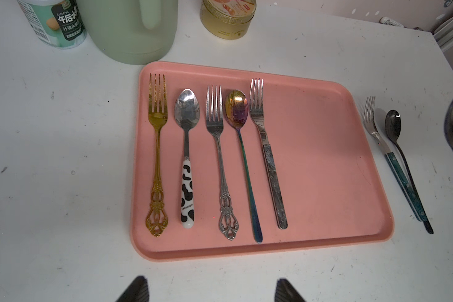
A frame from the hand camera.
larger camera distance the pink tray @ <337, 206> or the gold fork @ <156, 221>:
The pink tray.
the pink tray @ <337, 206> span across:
27 centimetres.
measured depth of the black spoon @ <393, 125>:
38 centimetres.
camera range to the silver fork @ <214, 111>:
32 centimetres.
